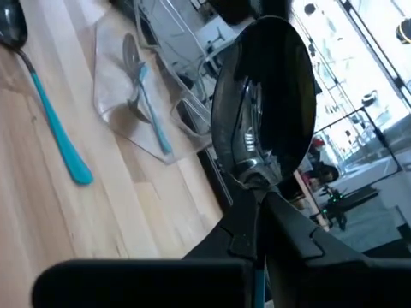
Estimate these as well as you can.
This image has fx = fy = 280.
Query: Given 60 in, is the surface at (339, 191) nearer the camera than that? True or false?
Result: false
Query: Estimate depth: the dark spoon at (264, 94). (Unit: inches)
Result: approximately 4.6 in
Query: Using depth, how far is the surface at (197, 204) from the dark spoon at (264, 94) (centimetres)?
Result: approximately 34.6 cm
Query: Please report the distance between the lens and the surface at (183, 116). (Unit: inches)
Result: approximately 13.3 in
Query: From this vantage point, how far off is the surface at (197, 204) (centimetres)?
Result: approximately 44.4 cm
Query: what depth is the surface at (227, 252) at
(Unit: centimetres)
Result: approximately 6.1 cm
